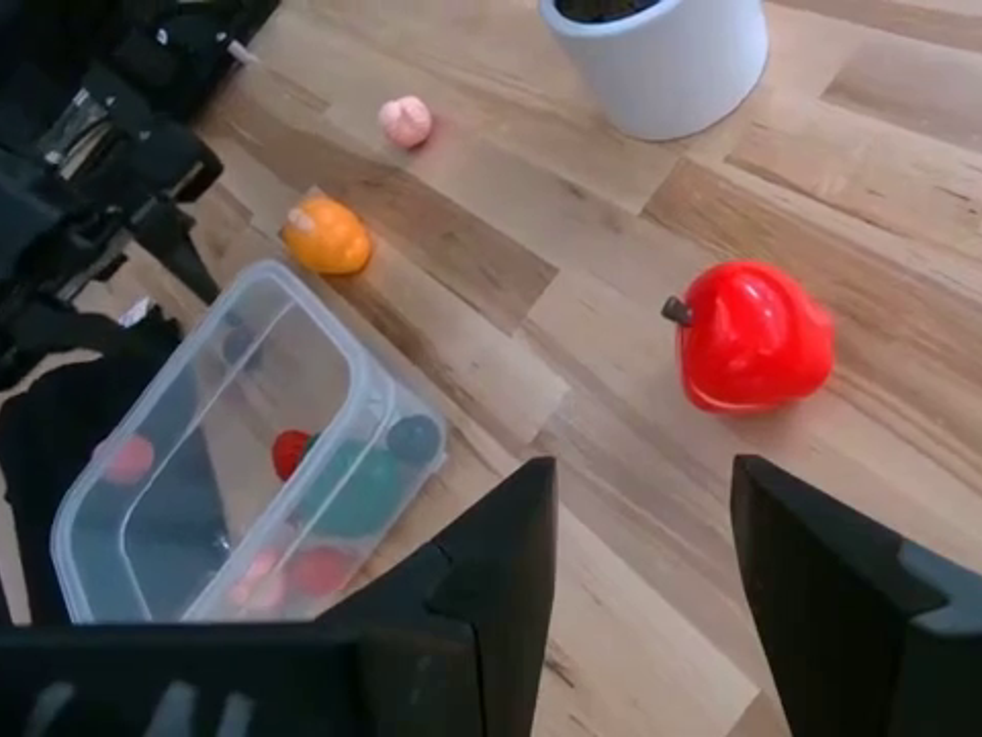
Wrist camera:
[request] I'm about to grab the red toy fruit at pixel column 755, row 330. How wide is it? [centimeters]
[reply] About 5.6 centimeters
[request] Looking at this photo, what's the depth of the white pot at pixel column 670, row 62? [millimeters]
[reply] About 296 millimeters
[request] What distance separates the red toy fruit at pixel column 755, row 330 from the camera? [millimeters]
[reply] About 235 millimeters
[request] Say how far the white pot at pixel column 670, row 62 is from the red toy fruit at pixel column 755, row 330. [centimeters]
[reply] About 14.0 centimeters
